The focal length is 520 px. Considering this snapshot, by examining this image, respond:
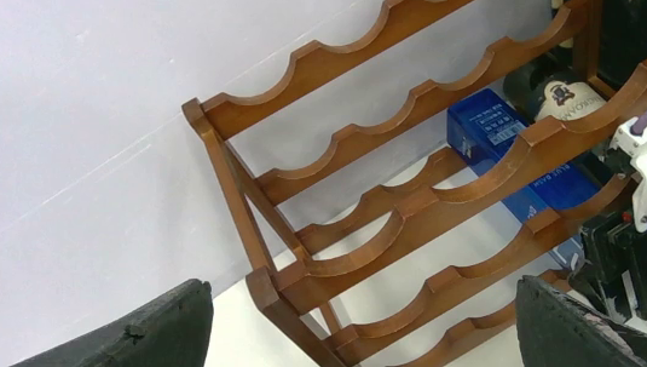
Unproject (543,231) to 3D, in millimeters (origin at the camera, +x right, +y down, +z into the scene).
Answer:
(179, 39, 409)

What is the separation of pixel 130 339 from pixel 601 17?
60.5cm

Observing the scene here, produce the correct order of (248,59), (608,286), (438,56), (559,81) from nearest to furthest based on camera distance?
(608,286) < (248,59) < (559,81) < (438,56)

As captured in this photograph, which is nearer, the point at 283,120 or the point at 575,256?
the point at 575,256

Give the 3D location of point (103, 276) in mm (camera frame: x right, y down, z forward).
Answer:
(-245, 105, 600)

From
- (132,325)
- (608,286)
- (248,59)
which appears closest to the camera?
(132,325)

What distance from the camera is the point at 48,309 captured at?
593 millimetres

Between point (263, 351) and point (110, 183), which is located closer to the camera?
point (110, 183)

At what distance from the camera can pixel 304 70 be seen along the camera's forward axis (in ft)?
1.539

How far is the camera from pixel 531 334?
0.415 feet

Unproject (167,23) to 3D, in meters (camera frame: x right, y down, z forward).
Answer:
(-0.132, -0.136, 0.472)

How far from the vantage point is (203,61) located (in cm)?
50.5

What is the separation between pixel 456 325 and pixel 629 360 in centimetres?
44.6

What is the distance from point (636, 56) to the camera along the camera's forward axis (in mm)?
539

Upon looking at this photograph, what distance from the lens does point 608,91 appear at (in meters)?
0.585

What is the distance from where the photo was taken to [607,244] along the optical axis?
0.377m

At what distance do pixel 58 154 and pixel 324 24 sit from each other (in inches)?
10.96

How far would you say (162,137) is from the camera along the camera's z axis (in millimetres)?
532

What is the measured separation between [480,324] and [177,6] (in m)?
0.403

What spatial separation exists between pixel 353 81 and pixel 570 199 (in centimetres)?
26.0

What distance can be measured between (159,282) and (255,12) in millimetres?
340

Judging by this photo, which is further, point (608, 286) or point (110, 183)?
point (110, 183)

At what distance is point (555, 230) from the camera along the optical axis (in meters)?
0.412
